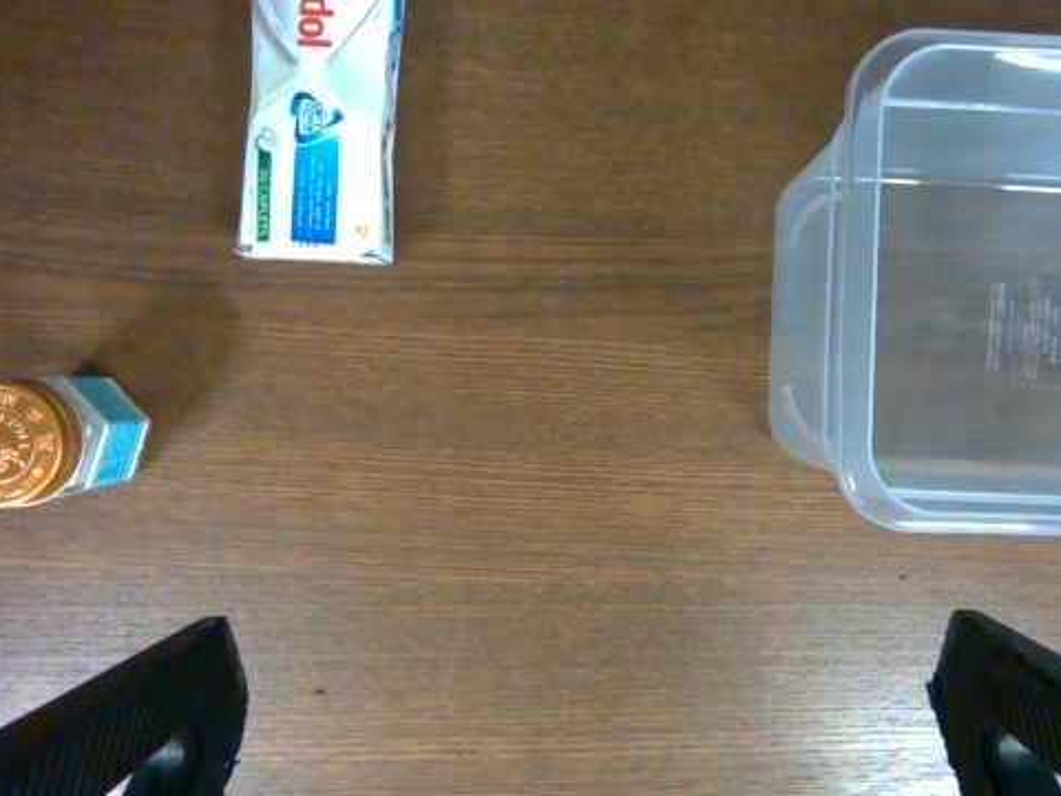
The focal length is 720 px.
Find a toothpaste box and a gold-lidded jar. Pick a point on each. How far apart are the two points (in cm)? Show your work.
Toothpaste box: pixel (317, 195), depth ≈ 24.0 cm
Gold-lidded jar: pixel (7, 438), depth ≈ 21.4 cm
Offset across the image ≈ 11.6 cm
Depth offset = 24.0 − 21.4 = 2.6 cm
Straight-line distance = √(offset across the image² + depth offset²) = √(11.6² + 2.6²) = 11.9 cm
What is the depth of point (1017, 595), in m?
0.296
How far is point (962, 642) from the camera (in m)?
0.089
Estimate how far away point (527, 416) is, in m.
0.280
